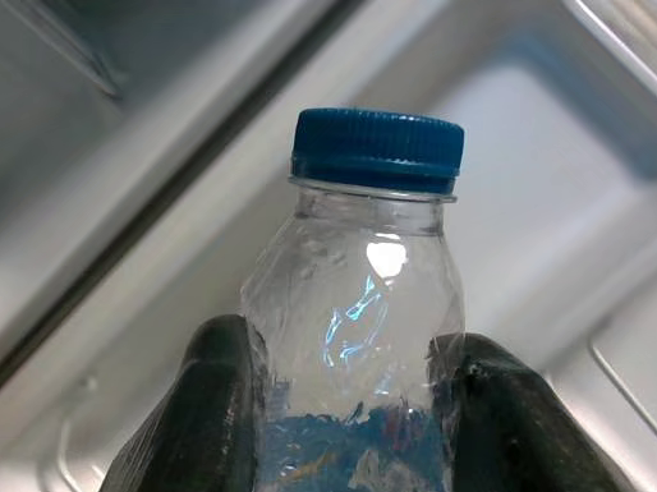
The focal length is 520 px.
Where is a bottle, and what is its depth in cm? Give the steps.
Position in the image: (350, 293)
Edge pixels: (267, 360), (457, 363)
Apparent span = √((457 - 267)² + (363 - 360)²) = 190 px
True span ≈ 3.3 cm
Depth = focal length × true span / apparent span = 520 × 3.3 / 190 = 9.0 cm
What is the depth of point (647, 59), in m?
0.22
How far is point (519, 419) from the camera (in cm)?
6.8
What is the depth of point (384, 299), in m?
0.09
